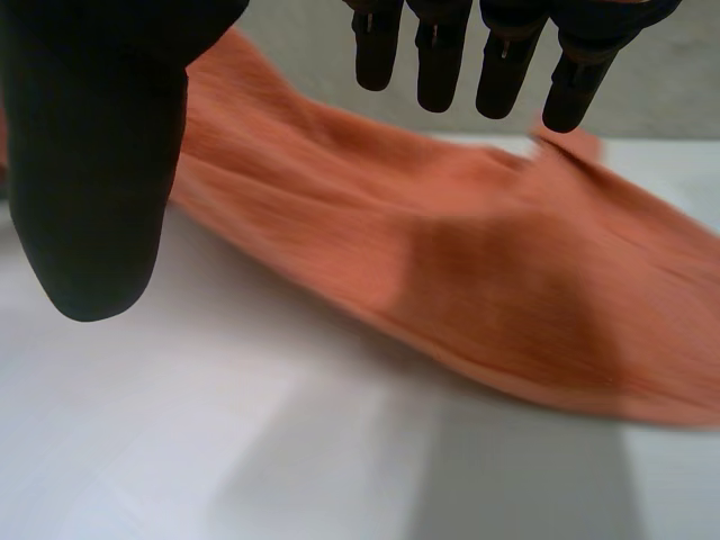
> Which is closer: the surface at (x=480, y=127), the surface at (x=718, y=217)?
surface at (x=718, y=217)
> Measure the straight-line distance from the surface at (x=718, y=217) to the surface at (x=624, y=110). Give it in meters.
0.303
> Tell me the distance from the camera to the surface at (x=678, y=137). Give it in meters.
0.562
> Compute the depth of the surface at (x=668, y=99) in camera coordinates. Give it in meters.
0.548
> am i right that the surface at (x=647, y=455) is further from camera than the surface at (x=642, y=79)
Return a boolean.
false
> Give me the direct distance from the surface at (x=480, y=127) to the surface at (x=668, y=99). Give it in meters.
0.230
